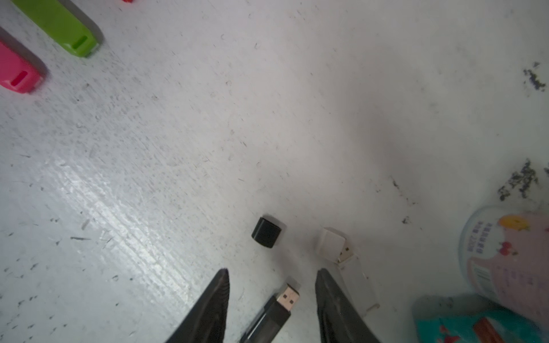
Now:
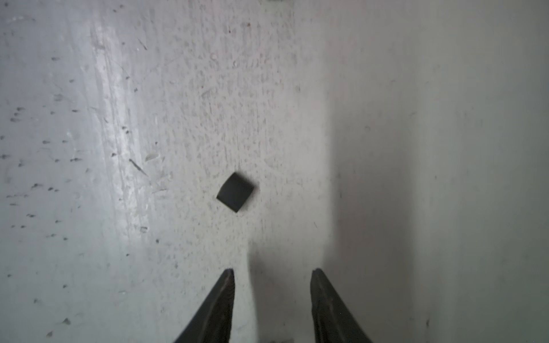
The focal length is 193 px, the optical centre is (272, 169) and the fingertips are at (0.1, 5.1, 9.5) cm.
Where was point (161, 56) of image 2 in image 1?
[43, 152]
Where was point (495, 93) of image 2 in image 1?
out of view
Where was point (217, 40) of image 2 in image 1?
[73, 112]
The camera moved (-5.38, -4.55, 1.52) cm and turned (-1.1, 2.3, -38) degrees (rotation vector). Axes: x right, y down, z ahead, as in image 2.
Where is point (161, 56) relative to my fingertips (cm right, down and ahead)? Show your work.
Same point in image 1: (43, 152)
Lens distortion: small
Without the rotation = (43, 152) rotated by (1.1, -2.3, 38) degrees = (86, 0)
Disparity in x = 86 − 161 = -75 px
Pixels from centre = 86 − 272 = -186 px
Depth = (focal length × move right − pixels from centre × move ahead) / disparity = (193 × (-5.38) − (-186) × 1.52) / (-75) = (-1038.34 − (-282.72)) / (-75) = -755.62 / (-75) = 10.1 cm
Right of the camera ≈ -5.8 cm
Down from the camera ≈ -5.6 cm
Offset = (right, down, depth) − fingertips = (-5.8, -5.6, 10.1) − (0.1, 5.1, 9.5) = (-5.9, -10.7, 0.6) cm
Would closing now pinch that exact spot? no
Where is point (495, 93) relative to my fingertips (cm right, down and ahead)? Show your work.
Same point in image 1: out of view, so can't triangulate
Depth ≈ 13.7 cm
Right of the camera ≈ 15.9 cm
Down from the camera ≈ -5.1 cm
Offset = (right, down, depth) − fingertips = (15.9, -5.1, 13.7) − (0.1, 5.1, 9.5) = (15.8, -10.2, 4.2) cm
Would closing now pinch that exact spot? no
